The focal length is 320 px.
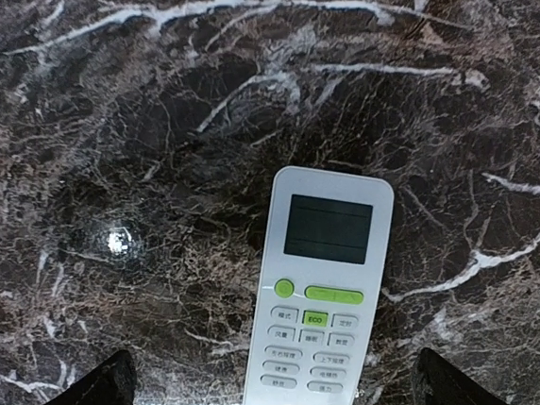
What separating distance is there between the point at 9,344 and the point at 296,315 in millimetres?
215

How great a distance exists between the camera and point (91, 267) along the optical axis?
0.17m

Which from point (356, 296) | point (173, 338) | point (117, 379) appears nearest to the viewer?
point (117, 379)

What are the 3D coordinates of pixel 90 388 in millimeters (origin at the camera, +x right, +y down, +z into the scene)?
(-47, 48, 66)

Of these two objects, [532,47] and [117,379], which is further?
[532,47]

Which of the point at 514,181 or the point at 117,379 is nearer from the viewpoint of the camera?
the point at 117,379

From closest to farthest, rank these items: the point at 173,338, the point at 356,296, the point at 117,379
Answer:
the point at 117,379 < the point at 356,296 < the point at 173,338

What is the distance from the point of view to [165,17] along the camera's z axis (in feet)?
0.55

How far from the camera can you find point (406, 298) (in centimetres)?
15.2

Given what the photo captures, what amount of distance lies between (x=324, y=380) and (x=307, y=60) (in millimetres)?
162

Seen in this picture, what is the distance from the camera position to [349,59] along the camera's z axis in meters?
0.16

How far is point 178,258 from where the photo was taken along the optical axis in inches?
6.35

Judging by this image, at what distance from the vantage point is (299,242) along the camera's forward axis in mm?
141

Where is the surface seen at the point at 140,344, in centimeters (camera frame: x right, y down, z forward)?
(-7.4, 8.0, 16.2)

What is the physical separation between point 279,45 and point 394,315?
155mm

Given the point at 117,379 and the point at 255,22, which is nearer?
the point at 117,379

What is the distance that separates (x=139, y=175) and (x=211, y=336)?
94 mm

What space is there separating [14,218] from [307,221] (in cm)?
19.1

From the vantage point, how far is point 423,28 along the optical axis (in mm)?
155

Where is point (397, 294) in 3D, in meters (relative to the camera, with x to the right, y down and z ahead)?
(0.065, 0.047, 0.152)

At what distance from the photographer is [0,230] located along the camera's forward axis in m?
0.17

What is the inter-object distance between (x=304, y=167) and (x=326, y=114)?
1.16 inches

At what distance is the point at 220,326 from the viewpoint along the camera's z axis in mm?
159
